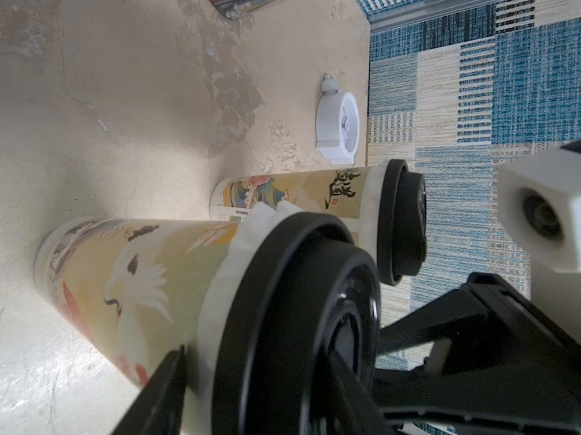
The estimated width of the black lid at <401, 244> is 31 mm.
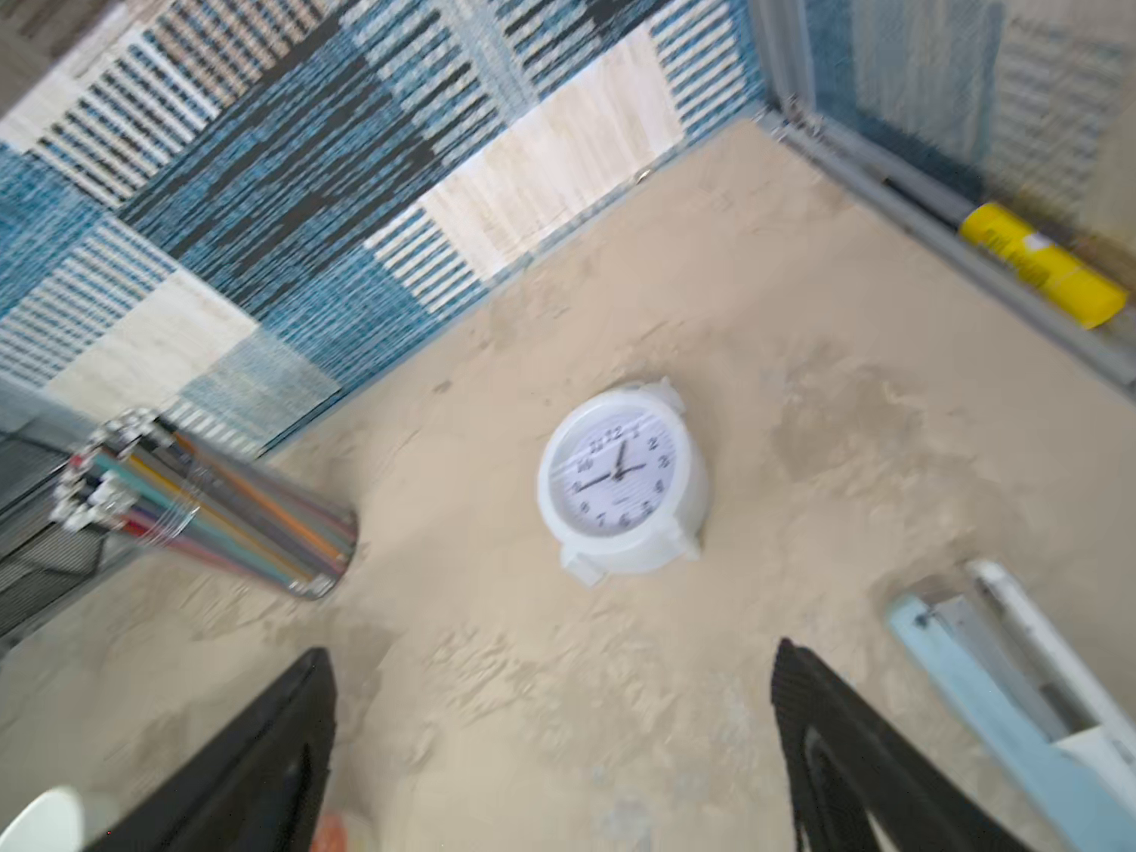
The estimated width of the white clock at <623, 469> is 106 mm.
